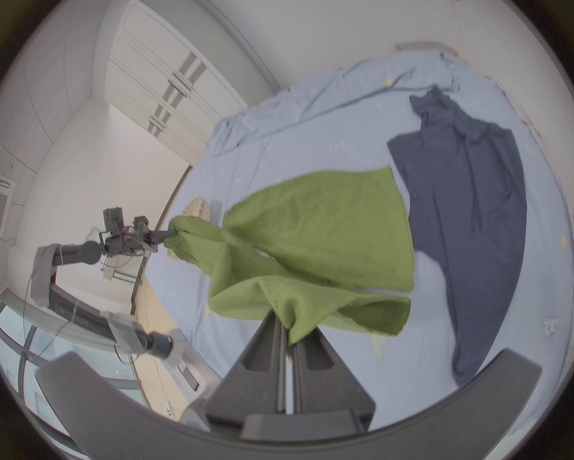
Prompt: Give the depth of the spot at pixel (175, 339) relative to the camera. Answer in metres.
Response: Approximately 0.375 metres.

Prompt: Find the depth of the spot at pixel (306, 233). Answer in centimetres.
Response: Approximately 34.1 centimetres.

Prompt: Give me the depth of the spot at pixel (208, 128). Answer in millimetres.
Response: Approximately 1389 millimetres.

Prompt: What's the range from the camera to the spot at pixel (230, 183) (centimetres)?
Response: Approximately 64.3 centimetres.

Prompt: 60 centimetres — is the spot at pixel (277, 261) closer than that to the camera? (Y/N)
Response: Y.

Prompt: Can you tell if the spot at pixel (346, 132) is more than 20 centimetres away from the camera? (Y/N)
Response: Y.

